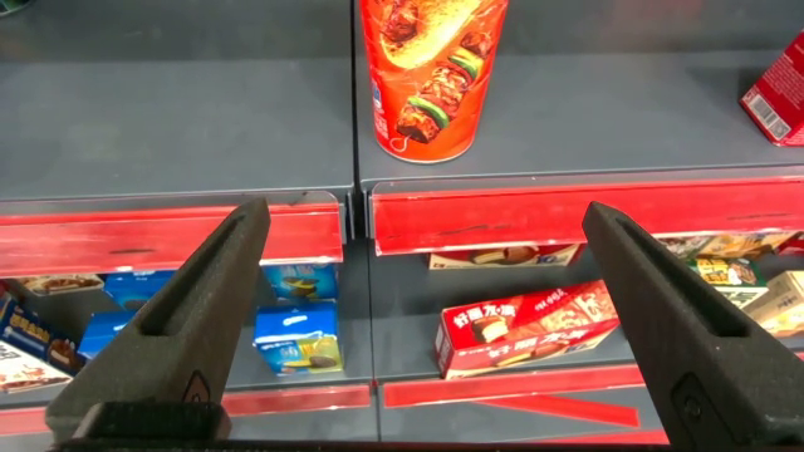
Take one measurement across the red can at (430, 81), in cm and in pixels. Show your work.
Physical size ≈ 6.0 cm
Edges: (371, 81), (488, 81)
Size in pixels = 488 - 371 = 117 px
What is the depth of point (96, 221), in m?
0.233
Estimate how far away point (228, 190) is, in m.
0.236
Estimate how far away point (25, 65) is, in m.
0.305
